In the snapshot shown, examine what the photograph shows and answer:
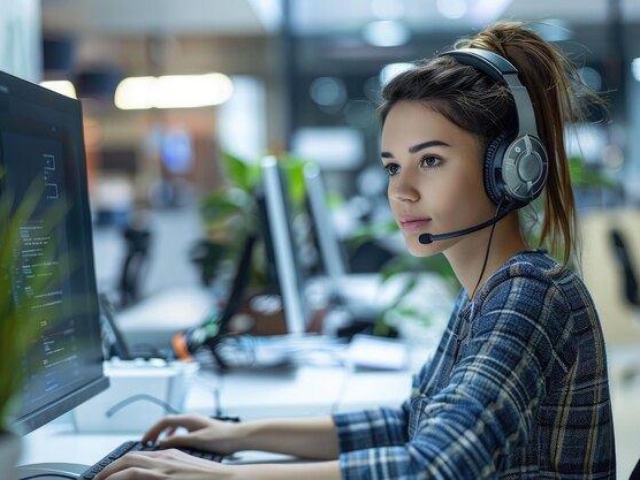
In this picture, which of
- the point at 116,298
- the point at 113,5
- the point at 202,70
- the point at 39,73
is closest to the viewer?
the point at 39,73

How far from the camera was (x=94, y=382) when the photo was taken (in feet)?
3.96

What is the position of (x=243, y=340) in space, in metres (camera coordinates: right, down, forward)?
(-0.20, 0.27, 2.27)

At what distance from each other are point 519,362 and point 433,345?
56.1 inches

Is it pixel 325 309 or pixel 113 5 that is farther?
pixel 113 5

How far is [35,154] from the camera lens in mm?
1055

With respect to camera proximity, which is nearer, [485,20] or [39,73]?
[39,73]

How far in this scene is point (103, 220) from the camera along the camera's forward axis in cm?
770

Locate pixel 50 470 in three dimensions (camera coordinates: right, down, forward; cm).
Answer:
(-34, 29, 106)

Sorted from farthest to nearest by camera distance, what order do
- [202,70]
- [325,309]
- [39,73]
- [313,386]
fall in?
[202,70]
[325,309]
[39,73]
[313,386]

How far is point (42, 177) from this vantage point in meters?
1.07

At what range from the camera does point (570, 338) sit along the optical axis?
96 cm

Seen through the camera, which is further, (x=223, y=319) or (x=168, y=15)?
(x=168, y=15)

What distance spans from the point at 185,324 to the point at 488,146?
61.5 inches

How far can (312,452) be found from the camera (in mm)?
1242

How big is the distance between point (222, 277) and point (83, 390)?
158cm

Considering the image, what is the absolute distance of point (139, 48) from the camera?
9326 mm

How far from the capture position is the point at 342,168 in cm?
731

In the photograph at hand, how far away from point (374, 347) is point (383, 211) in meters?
4.91

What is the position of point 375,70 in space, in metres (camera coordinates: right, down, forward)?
(0.47, -1.42, 7.16)

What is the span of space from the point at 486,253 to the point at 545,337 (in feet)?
0.64

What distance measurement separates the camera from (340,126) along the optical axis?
721 centimetres

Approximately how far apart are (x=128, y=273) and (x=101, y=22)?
9.67ft
